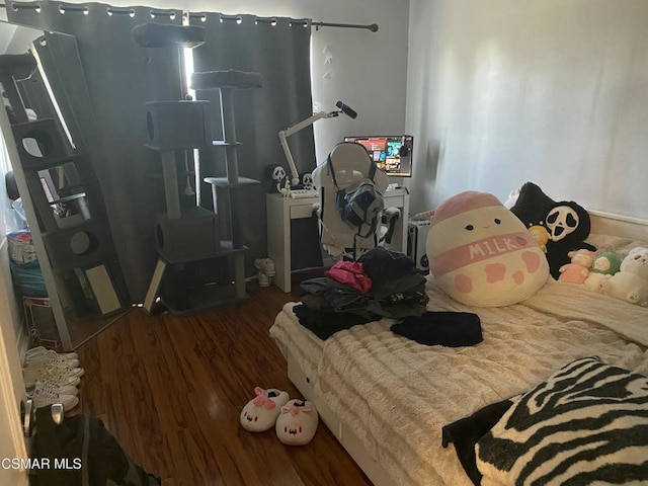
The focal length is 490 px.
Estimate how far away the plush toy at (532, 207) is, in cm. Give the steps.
Opposite edges: (517, 191), (544, 218)
Actual size across the view ≈ 20.4 cm
Size in pixels = √((544 − 517)² + (218 − 191)²) = 38 px
Distance = focal length × actual size ÷ size in pixels = 490 × 20.4 ÷ 38 = 263.1 cm
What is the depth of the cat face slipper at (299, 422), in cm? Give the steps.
Opposite edges: (296, 399), (296, 446)
Actual size across the view ≈ 18.6 cm
Size in pixels = 446 − 399 = 47 px
Distance = focal length × actual size ÷ size in pixels = 490 × 18.6 ÷ 47 = 193.9 cm
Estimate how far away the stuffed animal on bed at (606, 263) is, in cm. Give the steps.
Opposite edges: (593, 263), (621, 263)
Actual size across the view ≈ 13.1 cm
Size in pixels = 621 − 593 = 28 px
Distance = focal length × actual size ÷ size in pixels = 490 × 13.1 ÷ 28 = 229.2 cm
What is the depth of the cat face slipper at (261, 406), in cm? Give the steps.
Opposite edges: (275, 388), (249, 431)
Actual size across the view ≈ 20.9 cm
Size in pixels = √((275 − 249)² + (431 − 388)²) = 50 px
Distance = focal length × actual size ÷ size in pixels = 490 × 20.9 ÷ 50 = 204.8 cm
